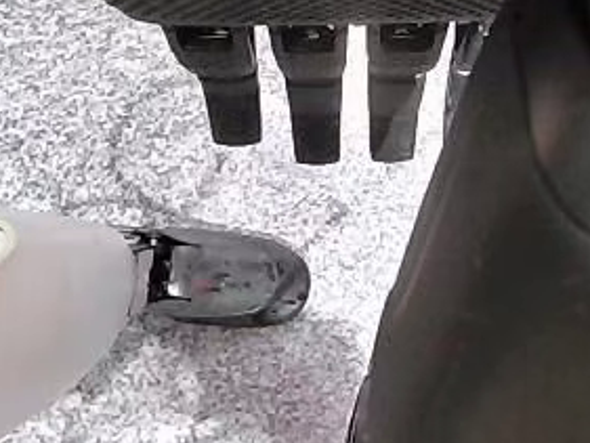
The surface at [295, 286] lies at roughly 47.8 cm from the camera.
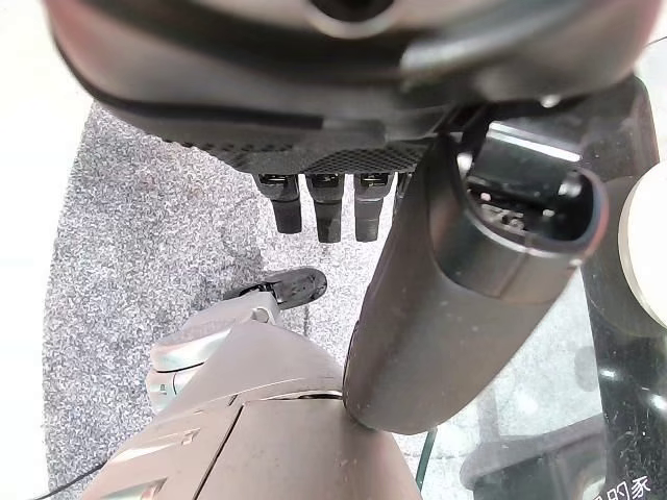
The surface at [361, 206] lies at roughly 17.6 cm from the camera.
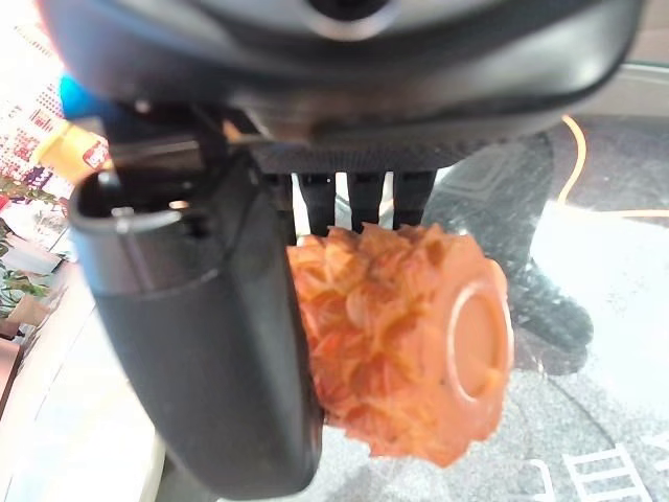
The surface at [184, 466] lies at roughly 7.5 cm from the camera.
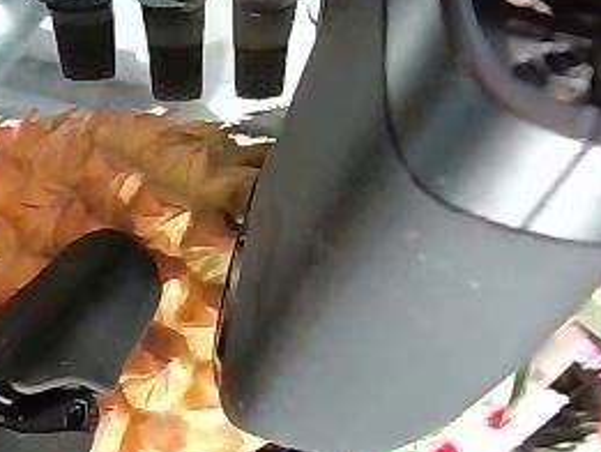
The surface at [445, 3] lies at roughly 5.4 cm from the camera.
